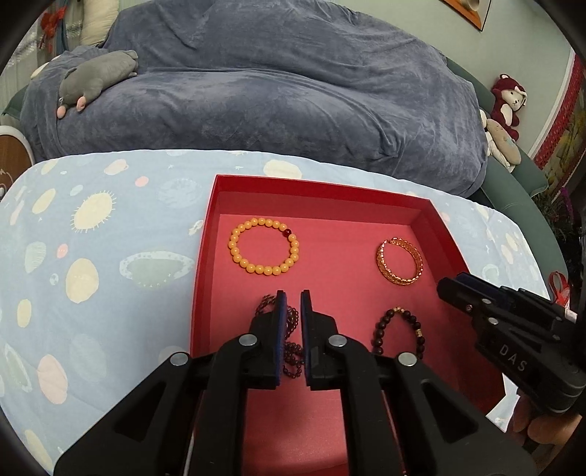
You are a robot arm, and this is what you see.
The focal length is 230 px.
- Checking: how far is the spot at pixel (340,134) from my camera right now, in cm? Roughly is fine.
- 67 centimeters
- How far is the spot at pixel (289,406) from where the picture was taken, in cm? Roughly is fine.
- 13 centimeters
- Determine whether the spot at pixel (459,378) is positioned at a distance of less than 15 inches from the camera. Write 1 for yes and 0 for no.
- 1
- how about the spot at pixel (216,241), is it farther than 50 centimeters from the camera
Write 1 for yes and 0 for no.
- 0
